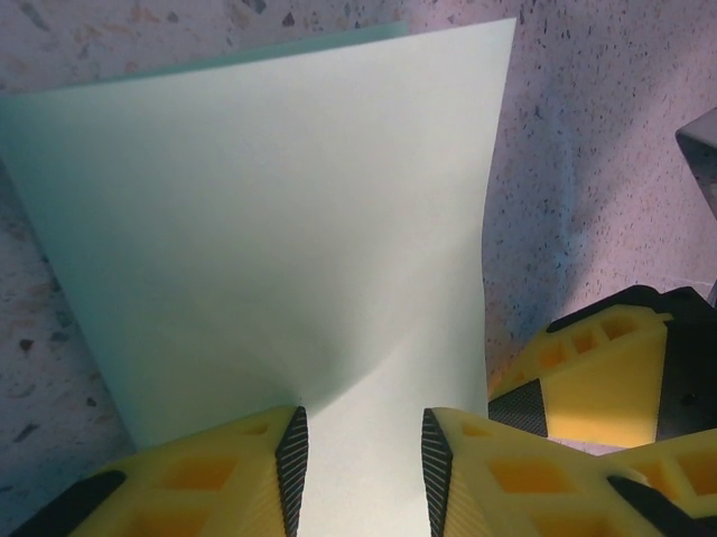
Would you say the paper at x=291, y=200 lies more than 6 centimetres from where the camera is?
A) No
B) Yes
B) Yes
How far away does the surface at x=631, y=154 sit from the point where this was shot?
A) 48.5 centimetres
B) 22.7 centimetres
B) 22.7 centimetres
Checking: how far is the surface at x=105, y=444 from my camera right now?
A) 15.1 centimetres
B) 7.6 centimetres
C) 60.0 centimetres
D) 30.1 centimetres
B) 7.6 centimetres
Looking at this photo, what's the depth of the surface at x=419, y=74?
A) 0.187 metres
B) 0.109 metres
B) 0.109 metres
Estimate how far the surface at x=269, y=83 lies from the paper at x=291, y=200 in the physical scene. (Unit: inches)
0.9 inches
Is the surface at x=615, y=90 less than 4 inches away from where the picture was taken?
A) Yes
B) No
B) No
